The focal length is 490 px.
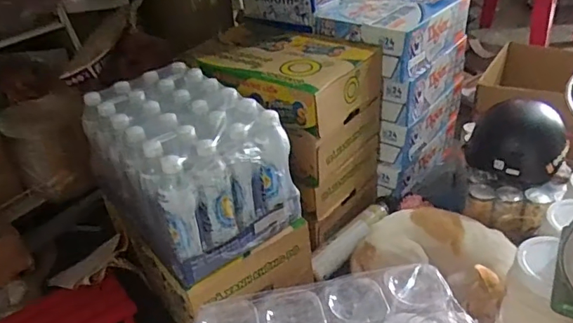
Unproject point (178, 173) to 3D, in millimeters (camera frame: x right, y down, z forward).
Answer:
(-169, 19, 772)

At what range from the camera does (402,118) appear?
1193 millimetres

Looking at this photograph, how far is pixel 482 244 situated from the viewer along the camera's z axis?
103.4 centimetres

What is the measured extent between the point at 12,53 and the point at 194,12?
18.79 inches

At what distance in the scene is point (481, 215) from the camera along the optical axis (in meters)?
1.109

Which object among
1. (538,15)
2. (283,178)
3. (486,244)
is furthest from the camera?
(538,15)

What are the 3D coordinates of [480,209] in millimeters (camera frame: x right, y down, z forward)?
(436, 108, 1108)

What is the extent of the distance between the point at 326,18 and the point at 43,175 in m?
0.808

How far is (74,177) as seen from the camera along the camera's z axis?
1294mm

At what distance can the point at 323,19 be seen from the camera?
119.7cm

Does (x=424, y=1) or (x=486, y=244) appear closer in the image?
(x=486, y=244)

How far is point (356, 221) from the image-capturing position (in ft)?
3.928

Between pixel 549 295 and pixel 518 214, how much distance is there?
1.780ft

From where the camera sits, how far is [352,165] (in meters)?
1.198

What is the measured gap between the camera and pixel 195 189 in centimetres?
78.4

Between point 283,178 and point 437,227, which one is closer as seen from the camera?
point 283,178

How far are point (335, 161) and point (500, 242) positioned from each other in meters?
0.383

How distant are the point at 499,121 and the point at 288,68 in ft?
1.633

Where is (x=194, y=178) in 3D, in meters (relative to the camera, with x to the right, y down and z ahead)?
(-0.145, 0.027, 0.783)

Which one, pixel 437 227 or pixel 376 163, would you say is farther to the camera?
pixel 376 163

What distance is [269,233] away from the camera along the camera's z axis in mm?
927

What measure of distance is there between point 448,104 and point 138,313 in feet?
3.214

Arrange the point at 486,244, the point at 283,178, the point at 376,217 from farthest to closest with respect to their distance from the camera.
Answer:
the point at 376,217 → the point at 486,244 → the point at 283,178
